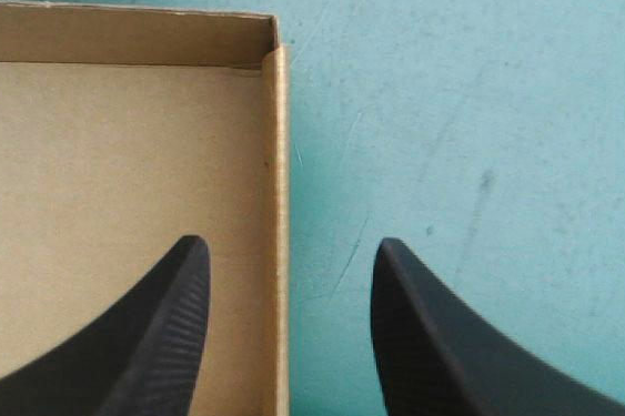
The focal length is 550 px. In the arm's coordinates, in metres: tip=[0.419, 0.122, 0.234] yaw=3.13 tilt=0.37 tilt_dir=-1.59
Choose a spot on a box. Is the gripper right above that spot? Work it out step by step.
Box: at (76, 159)
Spot straight below the gripper: (284, 200)
Error right in the picture ≈ -0.098 m
Error up in the picture ≈ 0.019 m
Picture right, in the arm's axes = (cos(yaw), sin(yaw)) = (cos(3.13), sin(3.13)) = (-1.000, 0.012)
Picture up, in the arm's axes = (-sin(yaw), cos(yaw)) = (-0.012, -1.000)
Move = error right · picture right + error up · picture up = -0.098 · (-1.000, 0.012) + 0.019 · (-0.012, -1.000) = (0.098, -0.020) m
Goal = tip + move = (0.419, 0.122) + (0.098, -0.020) = (0.517, 0.102) m
Length of the move = √(0.098² + (-0.020)²) = 0.100 m
Lined up (within 0.02 m)? 0.100 ≥ 0.02, so no
